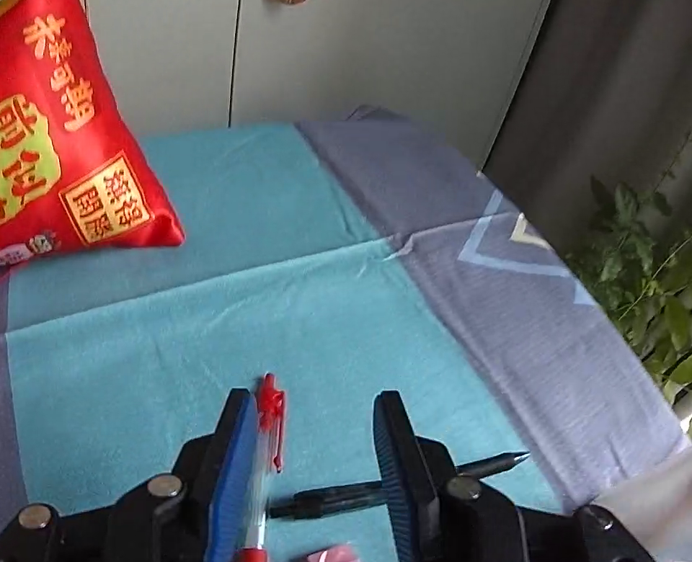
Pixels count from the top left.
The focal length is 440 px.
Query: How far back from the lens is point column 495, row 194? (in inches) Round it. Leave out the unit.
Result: 15
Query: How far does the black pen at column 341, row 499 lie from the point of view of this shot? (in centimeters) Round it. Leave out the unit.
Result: 18
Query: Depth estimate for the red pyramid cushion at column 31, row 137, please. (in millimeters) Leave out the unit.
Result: 167
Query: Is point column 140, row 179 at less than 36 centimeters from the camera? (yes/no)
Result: yes
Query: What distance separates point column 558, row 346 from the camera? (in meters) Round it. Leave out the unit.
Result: 0.28
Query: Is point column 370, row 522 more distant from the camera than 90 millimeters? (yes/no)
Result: yes
